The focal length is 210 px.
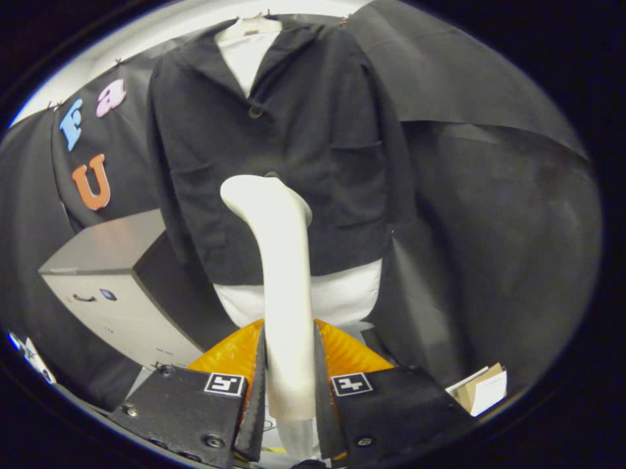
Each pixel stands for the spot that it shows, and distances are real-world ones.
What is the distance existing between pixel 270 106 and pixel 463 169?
46.8 cm

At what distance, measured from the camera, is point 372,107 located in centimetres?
29.8

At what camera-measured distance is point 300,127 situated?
285mm

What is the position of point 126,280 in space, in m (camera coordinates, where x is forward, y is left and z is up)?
(0.248, 0.324, -0.092)

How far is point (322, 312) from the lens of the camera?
1.360 ft

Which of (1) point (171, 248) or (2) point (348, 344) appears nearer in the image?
(2) point (348, 344)

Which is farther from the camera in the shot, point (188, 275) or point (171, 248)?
point (188, 275)

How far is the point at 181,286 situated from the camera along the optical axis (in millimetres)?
391

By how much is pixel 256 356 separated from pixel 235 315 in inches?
14.98

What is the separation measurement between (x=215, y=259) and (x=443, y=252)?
2.195 ft

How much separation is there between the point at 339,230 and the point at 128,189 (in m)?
0.957

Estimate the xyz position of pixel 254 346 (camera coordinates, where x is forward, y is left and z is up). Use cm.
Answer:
(9.9, 3.1, -7.2)

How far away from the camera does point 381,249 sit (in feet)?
1.271

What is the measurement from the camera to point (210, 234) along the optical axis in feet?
1.078

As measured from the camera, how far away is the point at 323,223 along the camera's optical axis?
350mm

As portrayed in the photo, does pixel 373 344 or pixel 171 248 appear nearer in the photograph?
pixel 171 248

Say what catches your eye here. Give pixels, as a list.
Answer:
- black cloth wall [497, 195]
- small tan cardboard box [481, 389]

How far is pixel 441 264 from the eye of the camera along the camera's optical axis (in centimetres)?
63.0
